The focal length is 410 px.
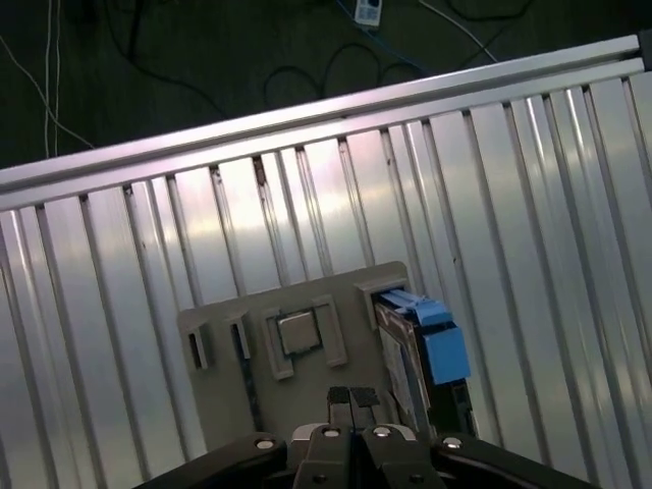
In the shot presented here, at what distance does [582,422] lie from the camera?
37.5 cm

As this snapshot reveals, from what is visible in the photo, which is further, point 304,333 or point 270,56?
point 270,56

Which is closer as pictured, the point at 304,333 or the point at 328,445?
the point at 328,445

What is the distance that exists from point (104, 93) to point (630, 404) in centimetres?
140.1

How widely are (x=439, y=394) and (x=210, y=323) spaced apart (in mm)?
215

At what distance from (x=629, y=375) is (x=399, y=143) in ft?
1.009

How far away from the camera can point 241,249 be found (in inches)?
14.42

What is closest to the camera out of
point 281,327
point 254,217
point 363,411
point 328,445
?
point 328,445

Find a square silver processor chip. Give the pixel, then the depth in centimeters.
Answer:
(299, 332), 34.9 centimeters

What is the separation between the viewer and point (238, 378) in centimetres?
35.5

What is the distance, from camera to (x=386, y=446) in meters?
0.110

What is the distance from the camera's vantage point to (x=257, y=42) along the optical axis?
3.967 ft

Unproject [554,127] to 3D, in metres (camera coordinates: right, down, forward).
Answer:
(0.221, -0.117, 0.383)

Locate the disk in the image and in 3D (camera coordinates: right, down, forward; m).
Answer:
(403, 360), at (0.049, 0.068, 0.250)

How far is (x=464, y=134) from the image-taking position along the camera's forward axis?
0.377m

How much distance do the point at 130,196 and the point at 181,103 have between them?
95.2cm

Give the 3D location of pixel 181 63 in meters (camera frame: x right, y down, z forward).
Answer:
(-0.428, -0.562, 1.204)

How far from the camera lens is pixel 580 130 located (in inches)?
14.99

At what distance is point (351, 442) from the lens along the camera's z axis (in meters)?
0.114
